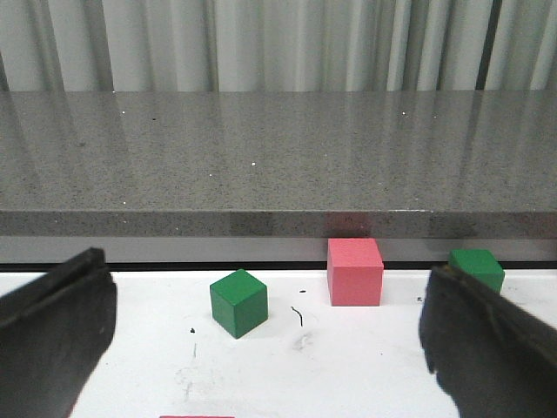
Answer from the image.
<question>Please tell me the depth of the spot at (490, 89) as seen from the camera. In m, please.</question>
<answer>1.100 m.</answer>
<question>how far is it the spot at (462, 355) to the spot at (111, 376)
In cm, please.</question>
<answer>43.8 cm.</answer>
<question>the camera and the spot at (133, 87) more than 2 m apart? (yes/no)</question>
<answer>No.</answer>
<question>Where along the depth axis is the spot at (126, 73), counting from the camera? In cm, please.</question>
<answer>109.5 cm.</answer>
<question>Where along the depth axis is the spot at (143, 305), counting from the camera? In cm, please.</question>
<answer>53.1 cm.</answer>
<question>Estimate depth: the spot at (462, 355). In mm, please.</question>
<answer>85 mm.</answer>
